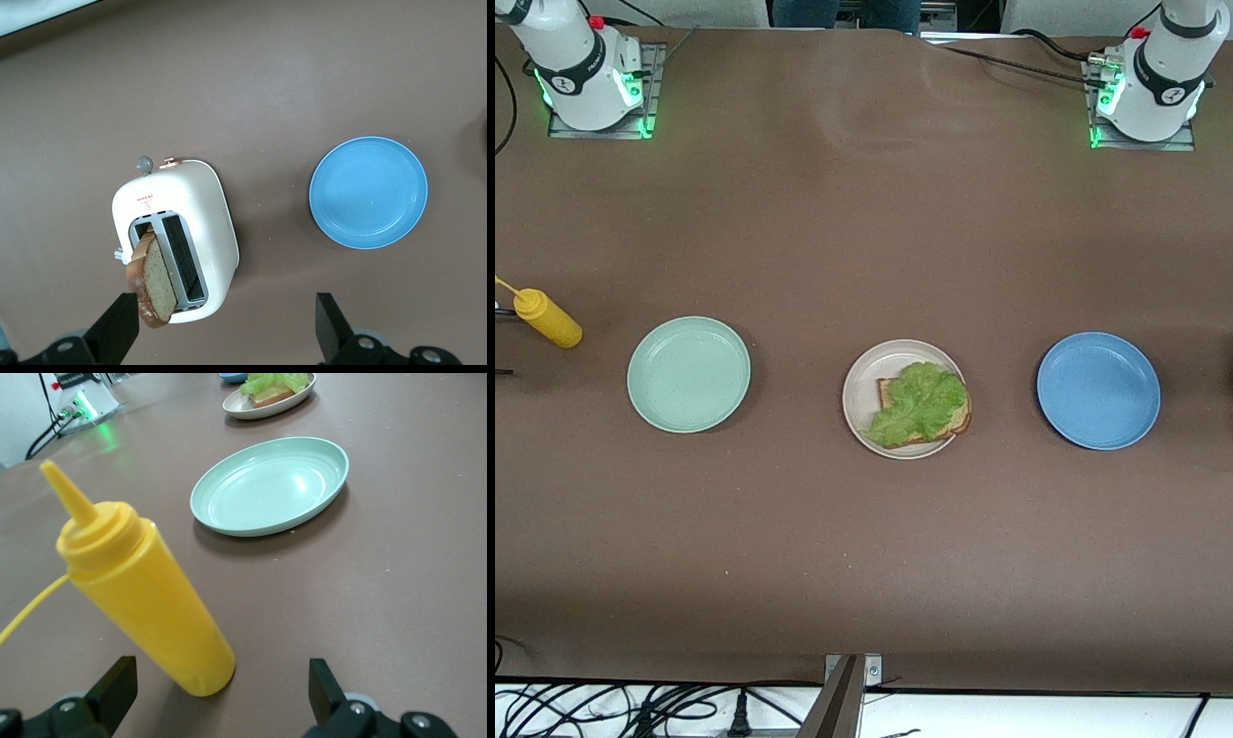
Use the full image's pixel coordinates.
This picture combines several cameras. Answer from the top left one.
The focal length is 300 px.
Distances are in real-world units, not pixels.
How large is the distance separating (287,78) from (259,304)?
434mm

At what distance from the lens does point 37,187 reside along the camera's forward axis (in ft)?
1.98

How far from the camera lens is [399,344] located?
58.0cm

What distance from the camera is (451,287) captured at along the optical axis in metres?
0.55

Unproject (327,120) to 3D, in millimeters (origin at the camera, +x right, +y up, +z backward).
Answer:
(147, 107, -521)

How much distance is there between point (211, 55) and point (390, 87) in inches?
12.19

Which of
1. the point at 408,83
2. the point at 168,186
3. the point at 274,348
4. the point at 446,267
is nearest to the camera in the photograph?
the point at 168,186

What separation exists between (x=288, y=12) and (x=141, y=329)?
26.77 inches

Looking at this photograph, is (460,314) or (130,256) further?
(460,314)

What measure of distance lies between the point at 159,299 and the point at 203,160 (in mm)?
260

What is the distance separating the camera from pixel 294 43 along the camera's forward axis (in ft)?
1.65

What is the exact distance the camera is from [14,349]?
0.68m

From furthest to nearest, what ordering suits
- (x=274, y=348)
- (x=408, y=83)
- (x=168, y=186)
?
(x=274, y=348) → (x=408, y=83) → (x=168, y=186)

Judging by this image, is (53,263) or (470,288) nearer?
(470,288)

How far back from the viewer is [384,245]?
0.53 m

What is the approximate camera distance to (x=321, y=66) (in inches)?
19.92

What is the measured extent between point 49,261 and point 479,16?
2.964ft

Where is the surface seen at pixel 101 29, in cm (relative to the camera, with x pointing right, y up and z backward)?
(-25.0, 27.1, -53.3)

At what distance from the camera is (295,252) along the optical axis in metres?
0.57

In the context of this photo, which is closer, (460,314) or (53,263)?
(460,314)

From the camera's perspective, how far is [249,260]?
0.58m

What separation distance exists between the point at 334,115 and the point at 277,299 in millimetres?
368

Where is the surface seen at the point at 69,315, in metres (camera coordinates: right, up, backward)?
(-0.378, -0.290, -0.651)
